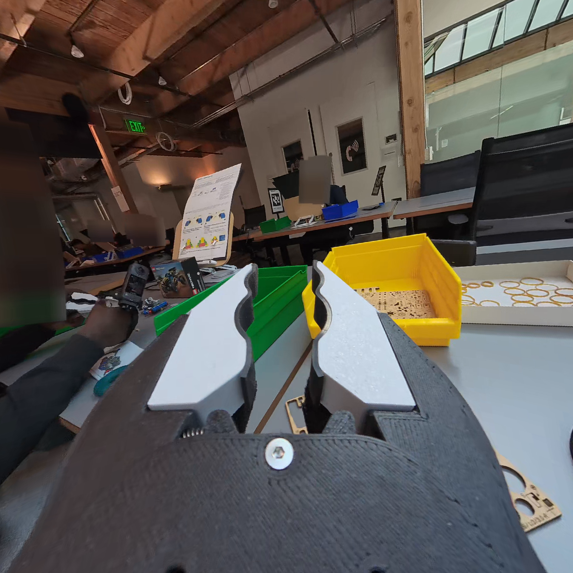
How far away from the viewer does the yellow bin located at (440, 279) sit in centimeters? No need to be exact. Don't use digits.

thirty-eight centimetres

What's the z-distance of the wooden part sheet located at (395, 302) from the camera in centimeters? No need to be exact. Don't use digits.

forty-seven centimetres

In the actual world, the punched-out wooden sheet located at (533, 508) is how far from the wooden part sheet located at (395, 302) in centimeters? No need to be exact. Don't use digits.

thirty-three centimetres

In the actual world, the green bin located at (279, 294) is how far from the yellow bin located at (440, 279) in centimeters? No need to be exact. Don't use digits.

twenty-eight centimetres

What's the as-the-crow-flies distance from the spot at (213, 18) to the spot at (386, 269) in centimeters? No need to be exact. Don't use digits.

four hundred sixty centimetres

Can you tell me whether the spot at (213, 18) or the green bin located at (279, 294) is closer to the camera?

the green bin located at (279, 294)

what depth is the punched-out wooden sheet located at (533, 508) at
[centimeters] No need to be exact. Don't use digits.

seventeen centimetres

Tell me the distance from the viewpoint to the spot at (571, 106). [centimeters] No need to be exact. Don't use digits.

two hundred seventy-eight centimetres

